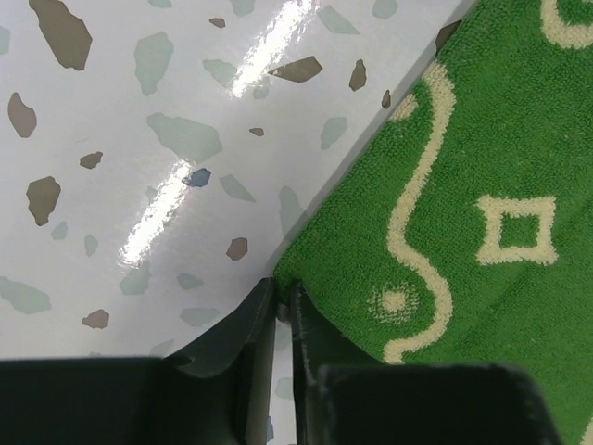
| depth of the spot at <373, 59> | 0.132 meters. |
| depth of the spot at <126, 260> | 0.143 meters. |
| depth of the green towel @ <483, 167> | 0.142 meters. |
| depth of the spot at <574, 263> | 0.158 meters. |
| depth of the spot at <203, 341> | 0.084 meters. |
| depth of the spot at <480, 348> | 0.165 meters. |
